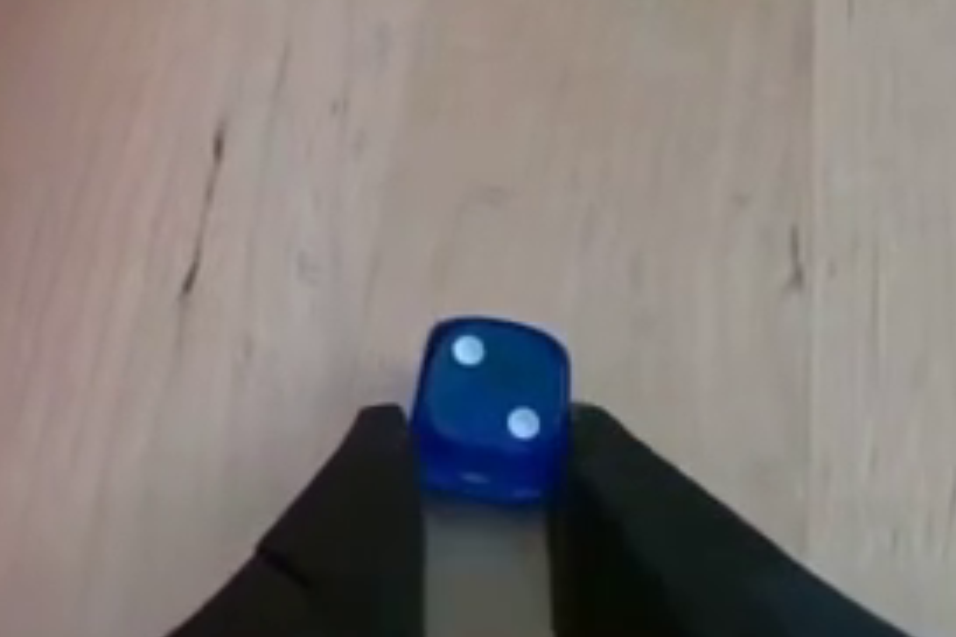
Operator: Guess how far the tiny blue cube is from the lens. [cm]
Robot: approx. 9.9 centimetres
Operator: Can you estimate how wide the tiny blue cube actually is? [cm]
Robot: approx. 1.4 centimetres
